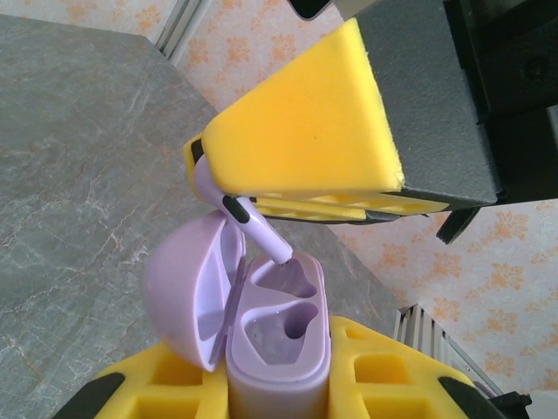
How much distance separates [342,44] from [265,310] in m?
0.056

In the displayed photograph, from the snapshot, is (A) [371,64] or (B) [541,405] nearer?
(A) [371,64]

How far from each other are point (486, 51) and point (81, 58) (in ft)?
1.791

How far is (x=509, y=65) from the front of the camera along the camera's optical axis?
9.3 centimetres

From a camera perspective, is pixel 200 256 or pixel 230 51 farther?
pixel 230 51

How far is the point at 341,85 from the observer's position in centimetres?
6.6

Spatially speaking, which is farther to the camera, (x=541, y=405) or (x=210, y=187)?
(x=541, y=405)

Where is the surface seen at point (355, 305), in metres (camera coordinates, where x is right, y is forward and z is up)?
(0.125, 0.533, -0.149)

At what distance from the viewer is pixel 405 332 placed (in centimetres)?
60.7

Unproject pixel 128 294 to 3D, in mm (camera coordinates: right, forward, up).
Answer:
(-133, 311, -77)

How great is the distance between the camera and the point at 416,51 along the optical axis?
0.074 metres

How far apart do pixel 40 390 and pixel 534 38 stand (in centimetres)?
31.3

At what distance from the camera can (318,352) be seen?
64 mm

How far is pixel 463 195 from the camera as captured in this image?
0.255ft

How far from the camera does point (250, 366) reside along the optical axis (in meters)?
0.061

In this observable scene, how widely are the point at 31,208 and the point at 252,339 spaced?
319mm

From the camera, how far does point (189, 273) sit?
0.199 ft
